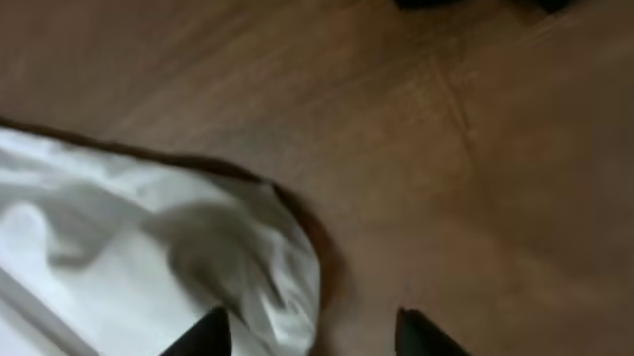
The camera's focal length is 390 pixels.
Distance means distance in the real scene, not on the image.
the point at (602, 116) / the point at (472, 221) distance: 5.4 centimeters.
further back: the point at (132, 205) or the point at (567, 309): The point at (132, 205).
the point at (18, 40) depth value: 22.0 centimeters.
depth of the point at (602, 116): 12.2 centimeters.
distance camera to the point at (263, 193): 17.1 centimeters.
